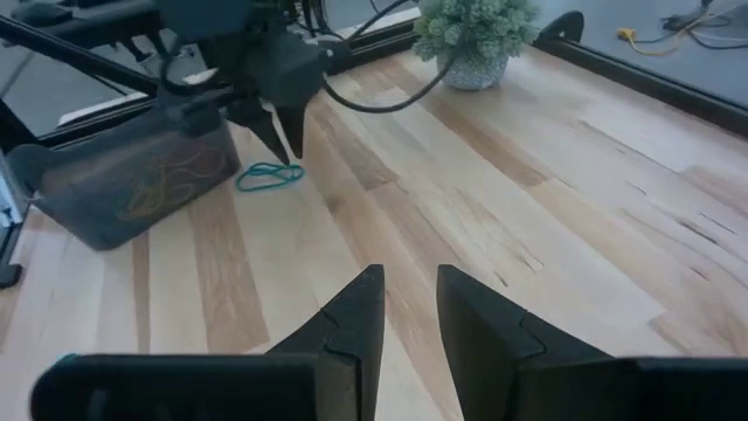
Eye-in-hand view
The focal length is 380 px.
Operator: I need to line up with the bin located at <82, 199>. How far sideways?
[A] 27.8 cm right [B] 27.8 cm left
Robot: B
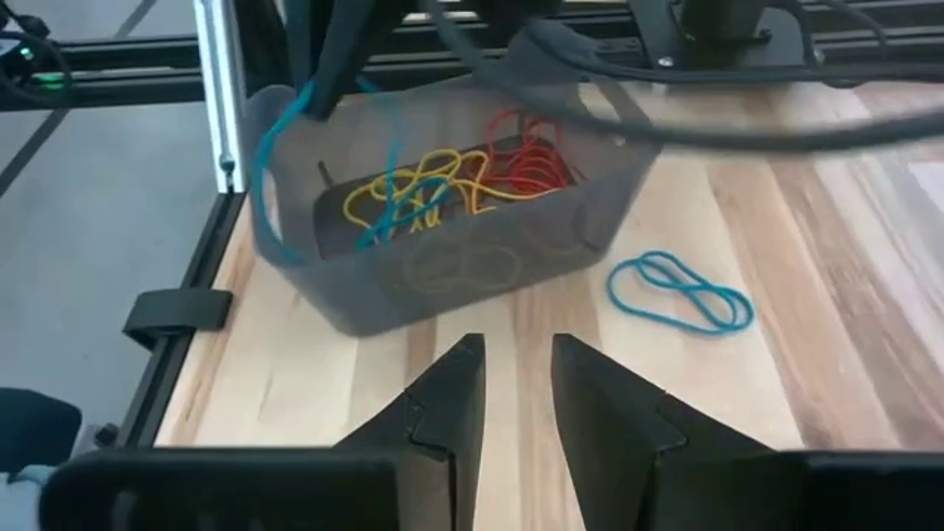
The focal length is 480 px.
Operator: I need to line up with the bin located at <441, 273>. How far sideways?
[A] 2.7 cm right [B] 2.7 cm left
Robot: B
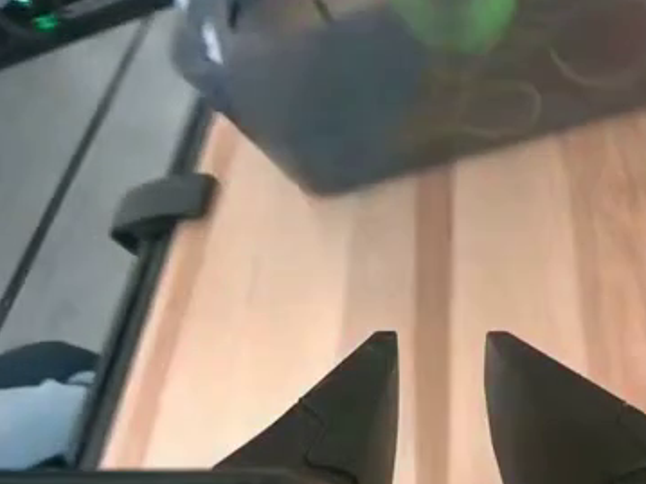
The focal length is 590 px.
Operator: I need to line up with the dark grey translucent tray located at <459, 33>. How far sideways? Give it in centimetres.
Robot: 1.4 cm right
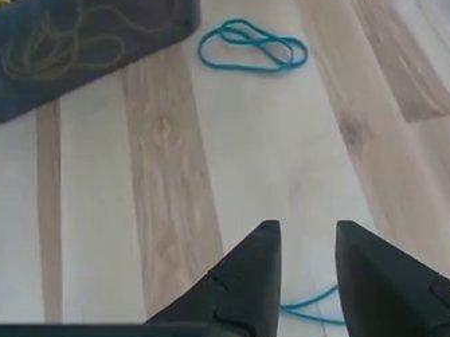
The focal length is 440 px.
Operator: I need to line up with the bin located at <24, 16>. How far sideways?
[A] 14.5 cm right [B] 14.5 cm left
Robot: B
